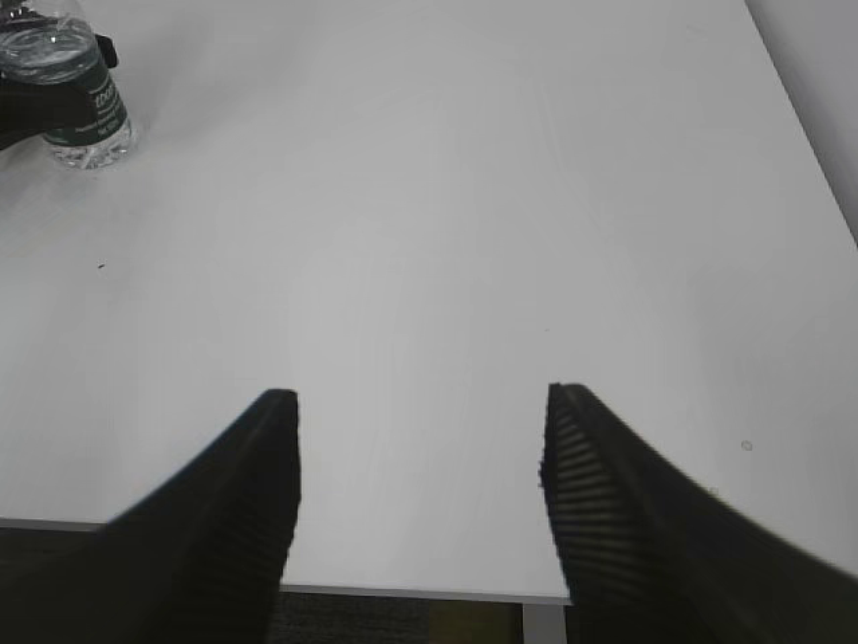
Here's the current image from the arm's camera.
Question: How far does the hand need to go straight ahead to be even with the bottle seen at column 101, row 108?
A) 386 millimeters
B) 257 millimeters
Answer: A)

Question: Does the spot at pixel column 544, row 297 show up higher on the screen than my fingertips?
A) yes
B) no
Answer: A)

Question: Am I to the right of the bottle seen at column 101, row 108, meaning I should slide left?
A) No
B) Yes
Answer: B)

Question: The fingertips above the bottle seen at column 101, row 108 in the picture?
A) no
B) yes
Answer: A)

